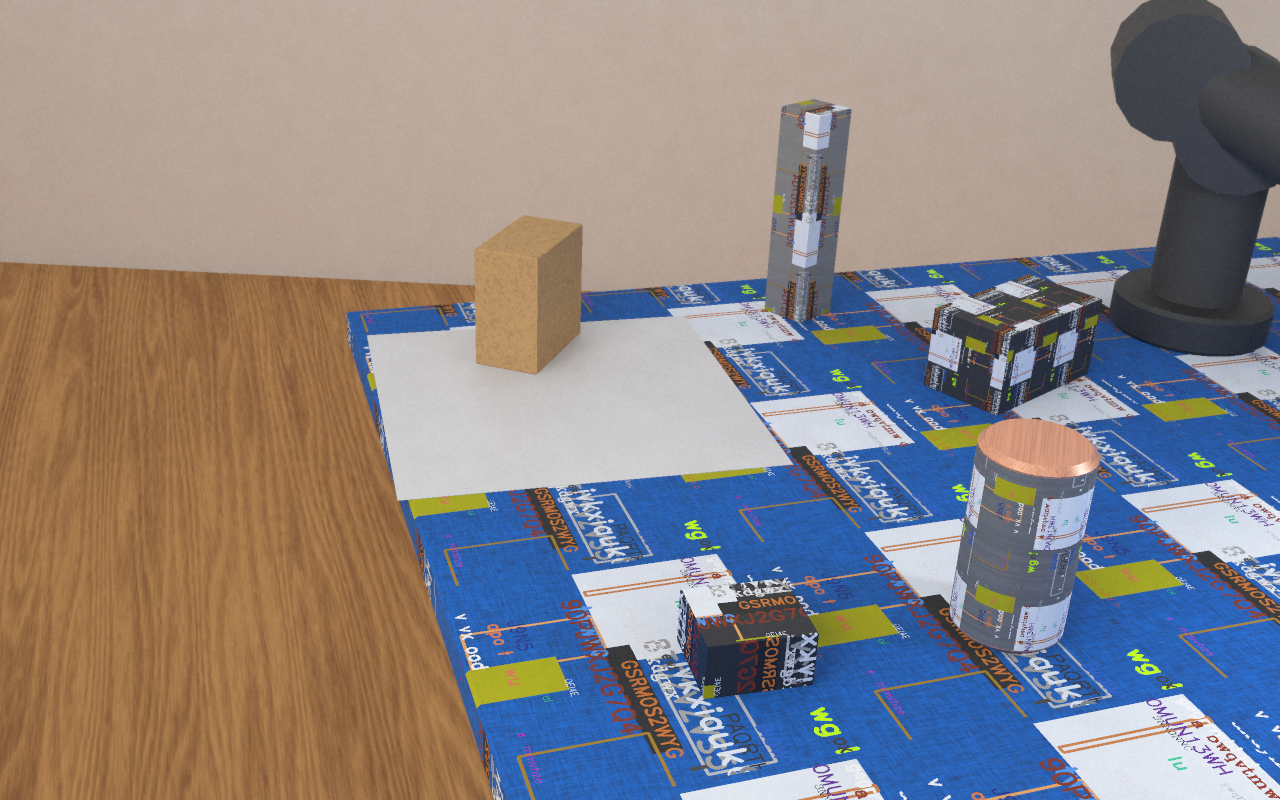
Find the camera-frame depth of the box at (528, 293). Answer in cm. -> 105.7
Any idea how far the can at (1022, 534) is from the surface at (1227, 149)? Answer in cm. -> 53.8
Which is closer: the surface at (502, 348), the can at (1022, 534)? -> can at (1022, 534)
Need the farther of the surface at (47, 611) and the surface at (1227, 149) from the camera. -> surface at (47, 611)
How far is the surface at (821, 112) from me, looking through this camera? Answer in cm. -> 113.4
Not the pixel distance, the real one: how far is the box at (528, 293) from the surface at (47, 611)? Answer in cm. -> 144.6
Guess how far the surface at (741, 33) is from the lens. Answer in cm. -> 319.5
